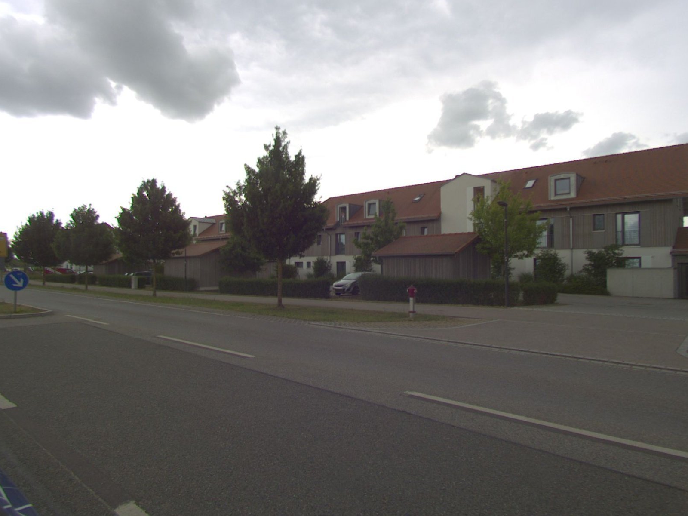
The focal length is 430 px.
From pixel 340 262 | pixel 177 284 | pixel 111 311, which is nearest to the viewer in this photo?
pixel 111 311

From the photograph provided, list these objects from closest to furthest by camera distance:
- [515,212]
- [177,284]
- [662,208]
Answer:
[515,212] < [662,208] < [177,284]

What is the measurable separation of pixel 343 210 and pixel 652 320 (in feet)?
115

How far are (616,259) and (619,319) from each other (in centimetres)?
1575

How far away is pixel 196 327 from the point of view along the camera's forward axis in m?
10.2

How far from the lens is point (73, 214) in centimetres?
3292

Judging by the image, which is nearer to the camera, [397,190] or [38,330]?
[38,330]

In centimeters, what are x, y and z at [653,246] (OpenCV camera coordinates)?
(1954, -70, 2783)

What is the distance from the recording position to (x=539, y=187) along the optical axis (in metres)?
34.2

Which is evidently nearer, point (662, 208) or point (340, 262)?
point (662, 208)

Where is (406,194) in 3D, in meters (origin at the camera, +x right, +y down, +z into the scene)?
(6.36, -6.34, 44.23)

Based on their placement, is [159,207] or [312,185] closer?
[312,185]

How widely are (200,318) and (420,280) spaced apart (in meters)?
11.2

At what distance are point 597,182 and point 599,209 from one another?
2753 millimetres

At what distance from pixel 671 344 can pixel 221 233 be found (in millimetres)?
55894

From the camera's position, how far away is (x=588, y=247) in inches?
1186

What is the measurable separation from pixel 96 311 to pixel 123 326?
491 centimetres

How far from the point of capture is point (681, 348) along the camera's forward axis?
8.76 m

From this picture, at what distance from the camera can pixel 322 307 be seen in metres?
18.9

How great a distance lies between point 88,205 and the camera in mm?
33896

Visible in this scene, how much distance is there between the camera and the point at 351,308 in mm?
18147

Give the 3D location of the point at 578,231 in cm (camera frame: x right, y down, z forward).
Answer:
(1628, -176, 3051)

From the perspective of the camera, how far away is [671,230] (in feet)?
89.2
